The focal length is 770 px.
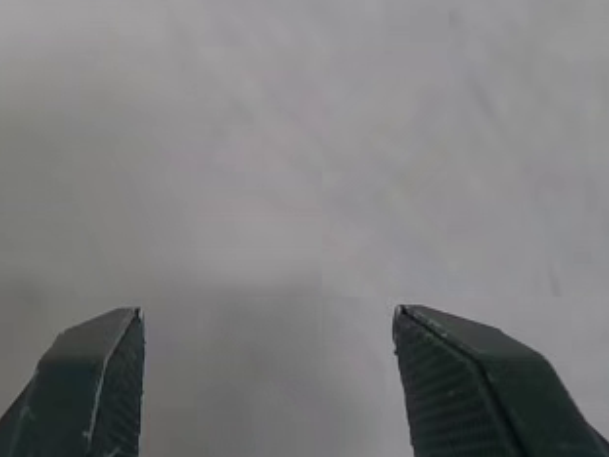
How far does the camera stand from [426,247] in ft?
0.443

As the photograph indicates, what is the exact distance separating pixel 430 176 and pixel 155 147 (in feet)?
0.163

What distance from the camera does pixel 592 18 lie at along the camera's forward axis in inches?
6.42

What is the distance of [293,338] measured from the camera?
0.122 meters

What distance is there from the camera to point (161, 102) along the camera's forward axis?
144 mm

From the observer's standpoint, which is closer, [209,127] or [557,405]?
[557,405]

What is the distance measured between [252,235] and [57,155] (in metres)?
0.039

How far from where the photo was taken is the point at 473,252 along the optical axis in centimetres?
13.7

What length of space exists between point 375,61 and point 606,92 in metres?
0.044

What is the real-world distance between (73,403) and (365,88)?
9.5 centimetres

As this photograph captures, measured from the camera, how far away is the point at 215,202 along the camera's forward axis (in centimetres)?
13.5

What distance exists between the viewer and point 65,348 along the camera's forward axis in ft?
0.255

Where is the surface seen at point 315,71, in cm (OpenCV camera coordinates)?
(0.2, -3.0, 14.9)

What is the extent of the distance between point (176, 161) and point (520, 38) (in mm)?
71

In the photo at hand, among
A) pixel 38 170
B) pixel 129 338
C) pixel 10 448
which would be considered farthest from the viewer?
pixel 38 170

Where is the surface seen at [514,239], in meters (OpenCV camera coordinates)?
(0.036, 0.002, 0.140)

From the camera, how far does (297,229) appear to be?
133 millimetres

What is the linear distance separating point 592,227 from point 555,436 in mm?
81

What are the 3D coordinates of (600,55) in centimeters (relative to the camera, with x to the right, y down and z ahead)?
(5.7, -3.3, 15.9)

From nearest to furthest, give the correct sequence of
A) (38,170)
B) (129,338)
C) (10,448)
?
(10,448) → (129,338) → (38,170)

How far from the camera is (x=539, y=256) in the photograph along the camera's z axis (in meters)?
0.139

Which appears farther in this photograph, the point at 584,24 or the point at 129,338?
the point at 584,24

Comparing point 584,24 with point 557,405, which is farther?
point 584,24
